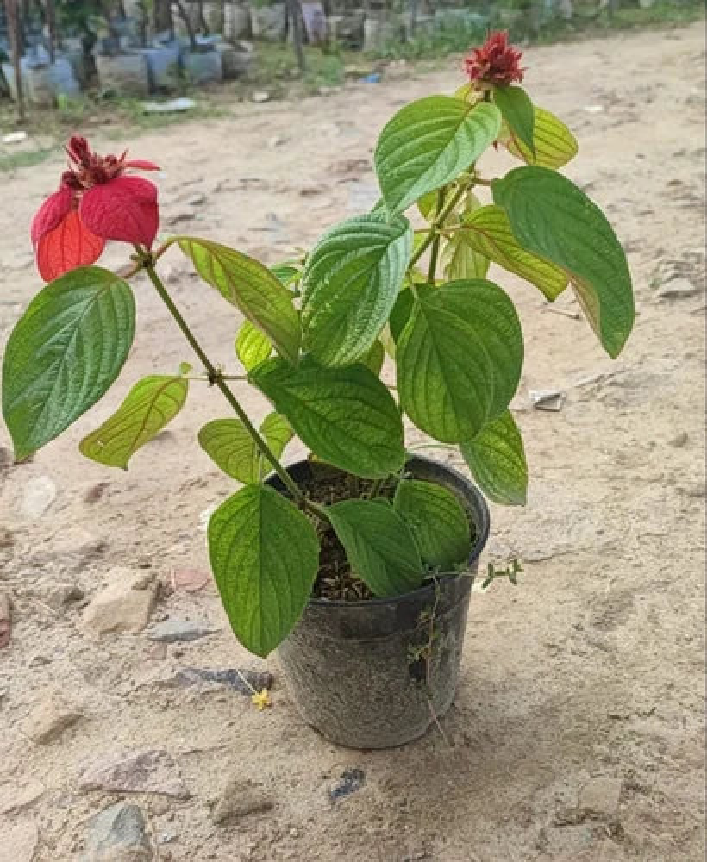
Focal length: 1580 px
Query: Identify the one closer to the camera: the green leaf at <573, 245> or the black plastic pot at <385, 643>.
Result: The green leaf.
Query: Let me know the depth of the rock at <221, 678>.
Result: 1.42m.
Query: Check whether the distance from the camera to the small stone at <137, 774> exceeds 2m. True or false?
Result: False.
Query: How far from the camera would you say the point at <238, 268> is?
Result: 1.05m.
